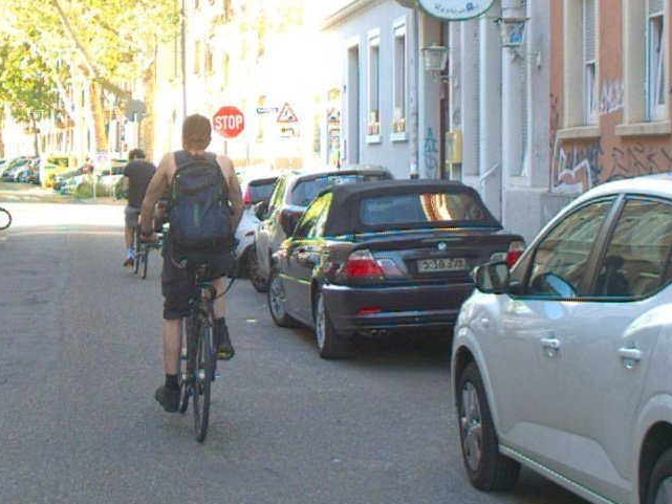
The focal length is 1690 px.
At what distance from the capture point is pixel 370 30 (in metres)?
34.3

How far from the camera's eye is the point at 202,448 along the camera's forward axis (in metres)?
9.18

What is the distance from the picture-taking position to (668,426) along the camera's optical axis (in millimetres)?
6312

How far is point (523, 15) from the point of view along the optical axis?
76.5ft

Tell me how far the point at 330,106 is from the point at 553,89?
21.1m

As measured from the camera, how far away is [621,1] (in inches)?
735

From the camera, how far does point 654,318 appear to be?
6377 mm

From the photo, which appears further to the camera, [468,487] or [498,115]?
[498,115]

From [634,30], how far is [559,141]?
2994mm

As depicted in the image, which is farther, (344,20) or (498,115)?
(344,20)

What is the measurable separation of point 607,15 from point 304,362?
736 cm

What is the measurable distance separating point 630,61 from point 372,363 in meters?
6.19

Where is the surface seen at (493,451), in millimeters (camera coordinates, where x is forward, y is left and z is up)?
(8376, -746, -910)

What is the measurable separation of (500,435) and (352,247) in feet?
16.5

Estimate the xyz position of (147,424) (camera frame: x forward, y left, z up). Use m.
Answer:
(9.90, 1.11, -0.97)

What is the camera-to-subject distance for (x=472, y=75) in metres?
26.0

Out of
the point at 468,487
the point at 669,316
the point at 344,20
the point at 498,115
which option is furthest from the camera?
the point at 344,20

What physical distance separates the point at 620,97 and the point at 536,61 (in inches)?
136

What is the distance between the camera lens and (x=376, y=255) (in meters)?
13.3

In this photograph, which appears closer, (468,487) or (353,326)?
(468,487)

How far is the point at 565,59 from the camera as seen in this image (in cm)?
2081

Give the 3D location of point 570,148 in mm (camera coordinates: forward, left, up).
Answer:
(20609, -2781, 1193)

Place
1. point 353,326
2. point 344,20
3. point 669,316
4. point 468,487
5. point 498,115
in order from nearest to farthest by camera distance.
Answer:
point 669,316
point 468,487
point 353,326
point 498,115
point 344,20
